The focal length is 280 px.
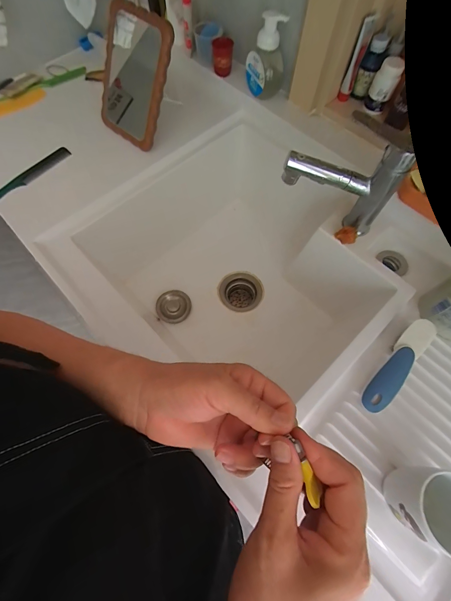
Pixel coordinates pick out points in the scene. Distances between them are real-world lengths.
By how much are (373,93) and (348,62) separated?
7.2cm

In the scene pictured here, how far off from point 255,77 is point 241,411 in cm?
68.0

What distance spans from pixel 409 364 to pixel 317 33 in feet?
1.915

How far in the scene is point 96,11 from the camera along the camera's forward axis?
70.0 cm

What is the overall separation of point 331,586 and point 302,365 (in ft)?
1.838

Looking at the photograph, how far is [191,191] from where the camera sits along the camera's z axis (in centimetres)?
67.9

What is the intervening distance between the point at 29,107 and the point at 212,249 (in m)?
0.540

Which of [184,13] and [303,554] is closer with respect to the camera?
[303,554]

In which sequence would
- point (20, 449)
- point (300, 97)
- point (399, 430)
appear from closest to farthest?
1. point (20, 449)
2. point (399, 430)
3. point (300, 97)

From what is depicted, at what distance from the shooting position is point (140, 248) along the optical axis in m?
0.689

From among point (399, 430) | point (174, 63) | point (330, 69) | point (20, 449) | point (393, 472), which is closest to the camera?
point (20, 449)

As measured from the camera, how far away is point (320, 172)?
448 mm

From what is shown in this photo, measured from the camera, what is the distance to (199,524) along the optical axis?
0.263 m

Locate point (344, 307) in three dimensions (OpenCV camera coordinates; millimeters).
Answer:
(274, 16, 656)

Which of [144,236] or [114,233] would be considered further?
[144,236]

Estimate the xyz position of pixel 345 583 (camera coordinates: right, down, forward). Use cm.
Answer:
(6.4, 15.0, 15.1)

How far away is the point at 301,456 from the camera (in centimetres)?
18.8

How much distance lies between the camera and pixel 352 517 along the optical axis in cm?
16.5

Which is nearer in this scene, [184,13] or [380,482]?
[380,482]

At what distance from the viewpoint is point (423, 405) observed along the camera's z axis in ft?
1.514

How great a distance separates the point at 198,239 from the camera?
0.790 metres

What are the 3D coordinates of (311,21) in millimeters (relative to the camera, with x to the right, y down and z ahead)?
(149, -484, 493)

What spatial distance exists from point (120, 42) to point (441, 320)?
1.009 metres
